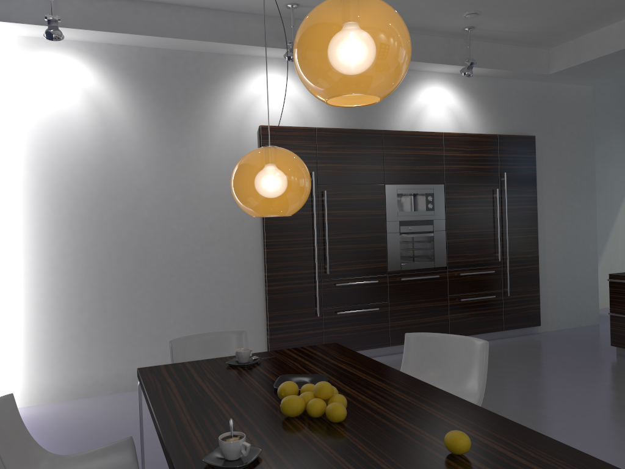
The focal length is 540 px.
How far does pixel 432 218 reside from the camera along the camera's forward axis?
6214 millimetres

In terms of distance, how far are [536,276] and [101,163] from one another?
17.2ft

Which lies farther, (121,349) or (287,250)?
(287,250)

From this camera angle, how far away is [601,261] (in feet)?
28.0

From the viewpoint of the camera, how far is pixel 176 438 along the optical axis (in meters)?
1.82

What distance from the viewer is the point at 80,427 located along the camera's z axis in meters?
4.13

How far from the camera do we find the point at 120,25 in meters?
4.69

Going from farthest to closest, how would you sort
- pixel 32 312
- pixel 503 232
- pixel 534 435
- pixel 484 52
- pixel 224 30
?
pixel 503 232 → pixel 484 52 → pixel 224 30 → pixel 32 312 → pixel 534 435

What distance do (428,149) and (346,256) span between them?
62.8 inches

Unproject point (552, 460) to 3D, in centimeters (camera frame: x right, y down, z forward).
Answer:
(69, 65, 155)

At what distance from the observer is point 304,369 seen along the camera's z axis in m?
2.64

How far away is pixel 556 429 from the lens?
12.4ft

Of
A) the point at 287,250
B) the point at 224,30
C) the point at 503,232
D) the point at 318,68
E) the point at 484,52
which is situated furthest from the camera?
the point at 503,232

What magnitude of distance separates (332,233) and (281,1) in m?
2.31

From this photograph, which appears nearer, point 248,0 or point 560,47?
point 248,0

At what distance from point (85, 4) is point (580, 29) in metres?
5.02

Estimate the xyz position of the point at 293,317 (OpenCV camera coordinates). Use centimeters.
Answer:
(-20, 85, 556)

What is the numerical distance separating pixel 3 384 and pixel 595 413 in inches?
188

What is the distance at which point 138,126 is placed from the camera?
16.5 feet

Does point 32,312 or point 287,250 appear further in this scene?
point 287,250

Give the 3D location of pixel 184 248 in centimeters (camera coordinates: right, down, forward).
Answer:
(-123, 13, 520)

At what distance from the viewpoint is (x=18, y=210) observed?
4.66 m

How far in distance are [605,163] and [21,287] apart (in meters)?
8.29
